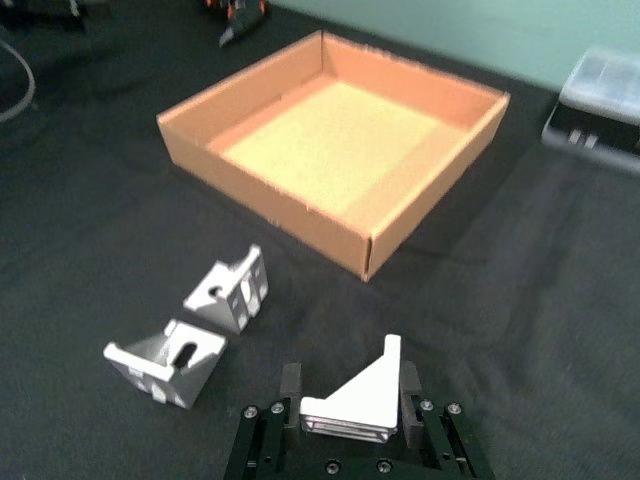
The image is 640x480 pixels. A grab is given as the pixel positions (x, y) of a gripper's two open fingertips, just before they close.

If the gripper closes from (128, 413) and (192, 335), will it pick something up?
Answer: Yes

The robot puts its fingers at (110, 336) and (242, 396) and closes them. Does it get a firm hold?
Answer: Yes

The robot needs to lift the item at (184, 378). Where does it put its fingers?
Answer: [[131, 340], [224, 378]]

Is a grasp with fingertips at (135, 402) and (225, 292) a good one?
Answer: No

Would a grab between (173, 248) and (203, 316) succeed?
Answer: No

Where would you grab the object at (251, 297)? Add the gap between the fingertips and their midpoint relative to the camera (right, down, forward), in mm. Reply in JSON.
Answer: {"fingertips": [[199, 345], [271, 257]], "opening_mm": 69, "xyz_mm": [-47, 33, 229]}

